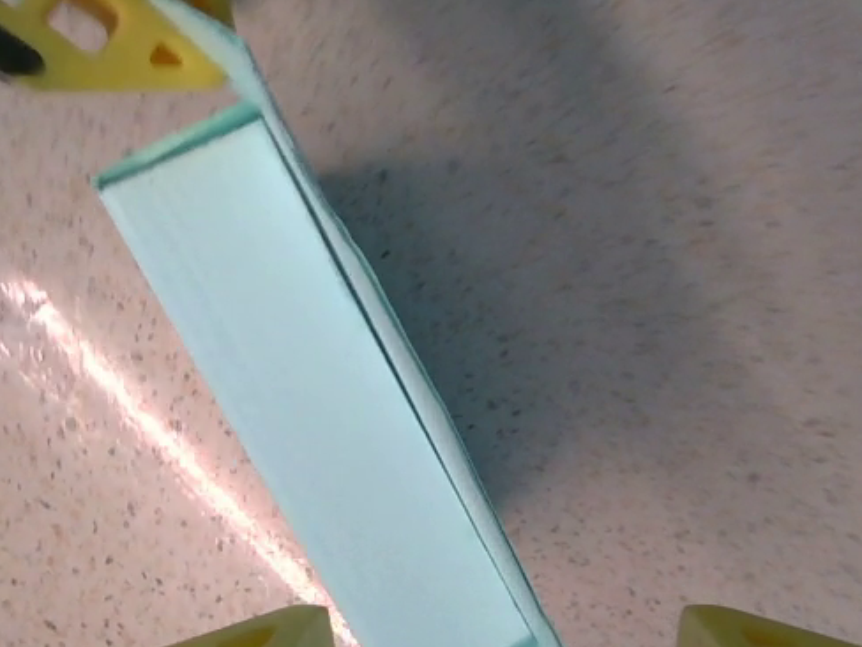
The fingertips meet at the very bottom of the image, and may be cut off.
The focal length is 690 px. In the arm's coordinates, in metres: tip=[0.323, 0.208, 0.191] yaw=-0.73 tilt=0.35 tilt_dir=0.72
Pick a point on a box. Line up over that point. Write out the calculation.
Box: at (315, 428)
Going straight down, the gripper lands at: (488, 487)
Offset right in the image ~ -0.042 m
Offset up in the image ~ 0.016 m
Image right, in the arm's axes = (cos(yaw), sin(yaw)) = (cos(-0.73), sin(-0.73)) = (0.745, -0.667)
Image up, in the arm's axes = (-sin(yaw), cos(yaw)) = (0.667, 0.745)
Move = offset right * image right + offset up * image up = -0.042 * (0.745, -0.667) + 0.016 * (0.667, 0.745) = (-0.021, 0.040) m
New position = tip + move = (0.323, 0.208) + (-0.021, 0.040) = (0.302, 0.248) m
Length of the move = sqrt((-0.021)**2 + 0.040**2) = 0.045 m
Lined up to begin with (within 0.02 m)? 0.045 >= 0.02, so no
